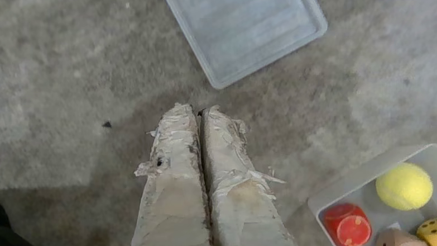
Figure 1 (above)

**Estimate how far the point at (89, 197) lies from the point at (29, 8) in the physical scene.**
About 30.0 centimetres.

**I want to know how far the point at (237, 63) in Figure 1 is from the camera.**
About 53.8 centimetres.

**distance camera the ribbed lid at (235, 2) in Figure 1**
Around 53.7 centimetres.

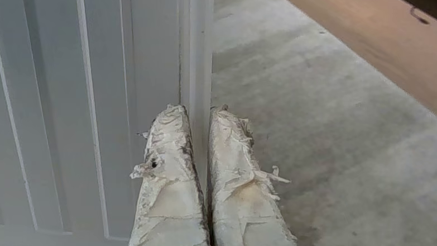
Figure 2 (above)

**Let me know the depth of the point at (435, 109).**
Its depth is about 97.5 centimetres.

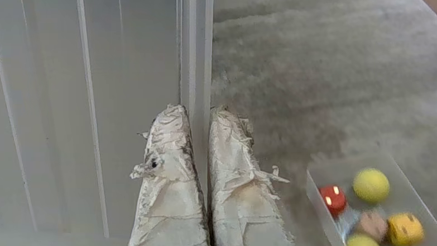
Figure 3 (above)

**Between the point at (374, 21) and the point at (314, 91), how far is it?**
They're about 36.6 centimetres apart.

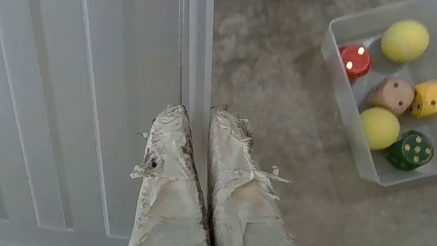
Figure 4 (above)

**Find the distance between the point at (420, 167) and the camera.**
Close to 60.5 centimetres.

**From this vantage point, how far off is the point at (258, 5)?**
I'd estimate 67.5 centimetres.

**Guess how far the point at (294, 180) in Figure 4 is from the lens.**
I'd say 62.7 centimetres.

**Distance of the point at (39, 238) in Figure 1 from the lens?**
It's roughly 52.7 centimetres from the lens.

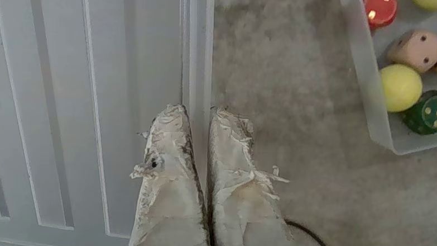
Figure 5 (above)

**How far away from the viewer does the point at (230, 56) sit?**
Approximately 57.2 centimetres.

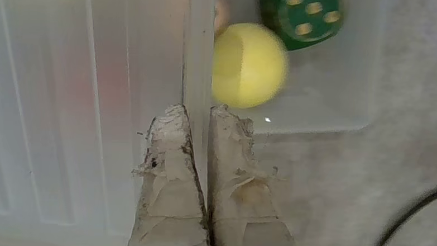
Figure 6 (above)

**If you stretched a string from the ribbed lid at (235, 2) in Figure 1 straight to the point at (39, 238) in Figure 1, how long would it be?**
Around 46.6 centimetres, point to point.

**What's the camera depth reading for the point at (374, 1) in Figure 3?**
126.0 centimetres or so.

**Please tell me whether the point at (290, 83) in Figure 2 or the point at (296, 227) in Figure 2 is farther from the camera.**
The point at (290, 83) in Figure 2 is more distant.

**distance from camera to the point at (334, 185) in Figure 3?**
Around 79.4 centimetres.

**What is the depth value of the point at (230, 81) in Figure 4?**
I'd estimate 65.0 centimetres.

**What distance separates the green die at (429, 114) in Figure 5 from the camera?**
About 54.1 centimetres from the camera.

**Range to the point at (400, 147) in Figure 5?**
55.4 centimetres from the camera.

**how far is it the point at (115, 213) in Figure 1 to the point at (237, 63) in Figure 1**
Looks like 29.1 centimetres.

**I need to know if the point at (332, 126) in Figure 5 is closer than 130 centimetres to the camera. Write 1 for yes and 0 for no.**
1

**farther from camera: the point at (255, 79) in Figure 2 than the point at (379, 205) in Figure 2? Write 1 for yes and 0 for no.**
1

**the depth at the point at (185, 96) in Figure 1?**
Somewhere near 53.4 centimetres.

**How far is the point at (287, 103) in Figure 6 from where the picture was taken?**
The depth is 34.6 centimetres.

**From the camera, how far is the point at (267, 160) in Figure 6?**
Its depth is about 35.6 centimetres.

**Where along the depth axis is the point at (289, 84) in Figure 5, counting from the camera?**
57.8 centimetres.

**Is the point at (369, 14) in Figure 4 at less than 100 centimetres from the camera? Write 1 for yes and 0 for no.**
1

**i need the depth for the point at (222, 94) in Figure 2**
About 99.7 centimetres.

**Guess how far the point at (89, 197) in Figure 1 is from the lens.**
Its depth is about 53.0 centimetres.

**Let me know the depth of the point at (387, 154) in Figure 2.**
The depth is 87.8 centimetres.

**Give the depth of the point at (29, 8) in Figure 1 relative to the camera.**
Roughly 51.6 centimetres.

